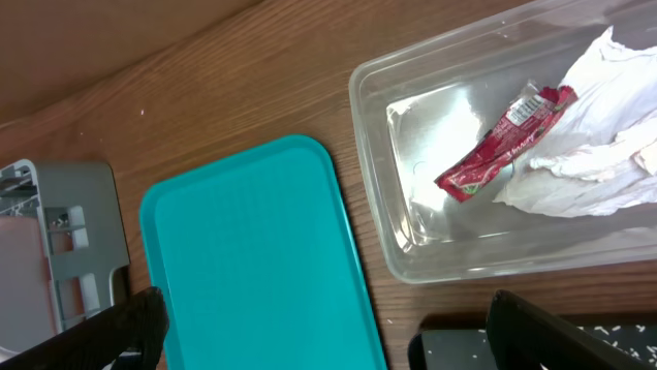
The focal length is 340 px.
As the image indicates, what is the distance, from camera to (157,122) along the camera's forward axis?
0.490 metres

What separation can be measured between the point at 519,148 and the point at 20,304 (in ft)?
1.810

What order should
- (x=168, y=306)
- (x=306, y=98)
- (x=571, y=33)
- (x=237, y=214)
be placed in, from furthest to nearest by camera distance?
(x=168, y=306) → (x=237, y=214) → (x=306, y=98) → (x=571, y=33)

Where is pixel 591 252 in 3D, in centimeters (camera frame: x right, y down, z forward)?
(23.1, 5.9, 29.4)

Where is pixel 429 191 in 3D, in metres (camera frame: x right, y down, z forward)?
(0.108, 0.007, 0.359)

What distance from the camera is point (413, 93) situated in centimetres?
36.3

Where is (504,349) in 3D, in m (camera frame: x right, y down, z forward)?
(0.046, 0.043, 0.087)

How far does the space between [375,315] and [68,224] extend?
1.381ft

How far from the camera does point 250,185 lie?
43.2cm

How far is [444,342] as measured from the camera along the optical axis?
34.7 cm

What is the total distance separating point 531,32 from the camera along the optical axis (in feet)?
1.038

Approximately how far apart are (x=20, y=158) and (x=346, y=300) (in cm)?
64.8

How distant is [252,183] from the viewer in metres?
0.431

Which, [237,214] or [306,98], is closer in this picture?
[306,98]

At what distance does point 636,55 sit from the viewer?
287 millimetres

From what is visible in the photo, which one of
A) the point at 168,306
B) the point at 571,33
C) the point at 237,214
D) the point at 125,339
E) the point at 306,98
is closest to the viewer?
the point at 125,339

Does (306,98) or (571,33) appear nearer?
(571,33)

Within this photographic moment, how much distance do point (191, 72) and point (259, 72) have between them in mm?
112

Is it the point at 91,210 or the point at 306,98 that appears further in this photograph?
the point at 91,210

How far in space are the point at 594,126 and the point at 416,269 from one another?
0.696ft

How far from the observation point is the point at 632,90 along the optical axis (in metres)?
0.292

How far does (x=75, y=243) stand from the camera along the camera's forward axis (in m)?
0.447

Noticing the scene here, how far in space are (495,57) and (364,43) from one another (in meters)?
0.141
